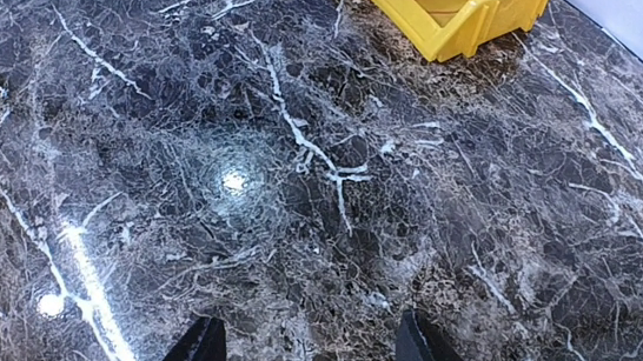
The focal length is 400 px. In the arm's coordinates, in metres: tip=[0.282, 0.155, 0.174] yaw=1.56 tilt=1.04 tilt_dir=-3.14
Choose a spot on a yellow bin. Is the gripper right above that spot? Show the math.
Yellow bin: at (421, 9)
Where the gripper would land: (318, 358)
Offset right in the image ~ 0.091 m
Offset up in the image ~ 0.260 m
Image right, in the arm's axes = (cos(yaw), sin(yaw)) = (cos(1.56), sin(1.56)) = (0.011, 1.000)
Image up, in the arm's axes = (-sin(yaw), cos(yaw)) = (-1.000, 0.011)
Move = offset right * image right + offset up * image up = 0.091 * (0.011, 1.000) + 0.260 * (-1.000, 0.011) = (-0.259, 0.094) m
Goal = tip + move = (0.282, 0.155) + (-0.259, 0.094) = (0.023, 0.249) m
Distance to move = sqrt((-0.259)**2 + 0.094**2) = 0.276 m
Lined up (within 0.02 m)? 0.276 >= 0.02, so no
